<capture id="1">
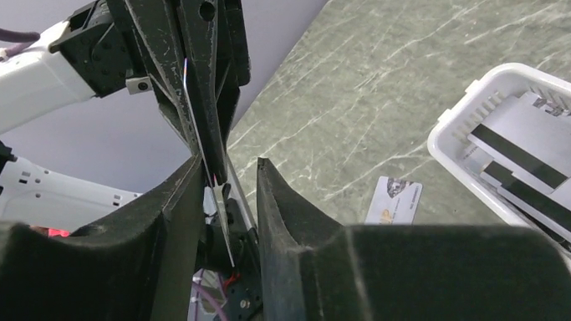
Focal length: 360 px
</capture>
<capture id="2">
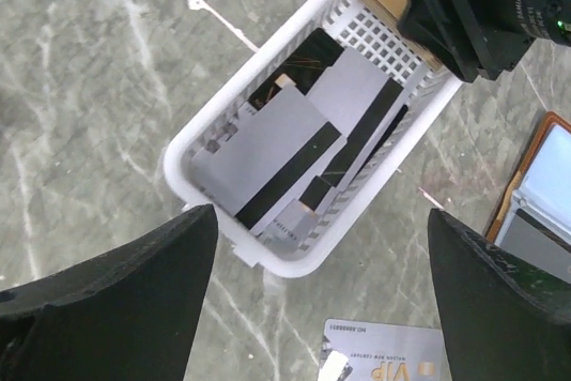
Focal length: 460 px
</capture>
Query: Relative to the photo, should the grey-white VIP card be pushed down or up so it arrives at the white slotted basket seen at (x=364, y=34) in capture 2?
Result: up
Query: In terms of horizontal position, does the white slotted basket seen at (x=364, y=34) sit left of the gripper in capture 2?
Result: no
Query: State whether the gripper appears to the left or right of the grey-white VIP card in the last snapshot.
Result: left
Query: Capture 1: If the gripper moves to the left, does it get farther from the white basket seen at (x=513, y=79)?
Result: yes
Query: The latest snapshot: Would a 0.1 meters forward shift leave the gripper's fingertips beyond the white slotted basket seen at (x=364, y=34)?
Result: no
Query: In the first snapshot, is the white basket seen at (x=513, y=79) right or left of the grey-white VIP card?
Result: right
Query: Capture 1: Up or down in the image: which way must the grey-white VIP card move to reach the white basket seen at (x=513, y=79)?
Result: up
